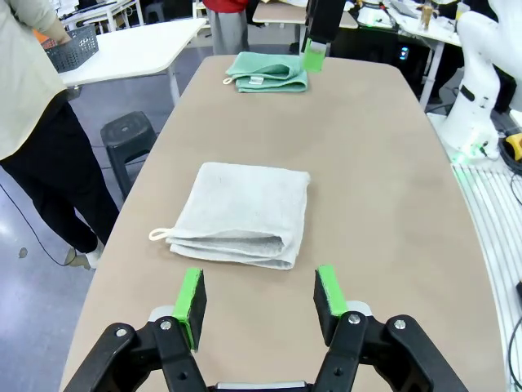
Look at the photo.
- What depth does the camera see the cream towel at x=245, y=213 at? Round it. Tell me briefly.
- Approximately 0.44 m.
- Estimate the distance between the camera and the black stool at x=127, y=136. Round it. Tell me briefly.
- 1.37 m.
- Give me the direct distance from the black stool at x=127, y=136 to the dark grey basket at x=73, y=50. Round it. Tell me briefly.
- ~0.54 m
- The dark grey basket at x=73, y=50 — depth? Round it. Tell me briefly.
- Approximately 0.90 m.
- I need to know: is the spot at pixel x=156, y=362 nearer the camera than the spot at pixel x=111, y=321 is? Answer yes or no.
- Yes
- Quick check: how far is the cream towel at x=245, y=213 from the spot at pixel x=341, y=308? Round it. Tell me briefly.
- About 0.35 m.
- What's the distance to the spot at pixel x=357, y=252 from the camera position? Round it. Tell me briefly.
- Approximately 0.40 m.
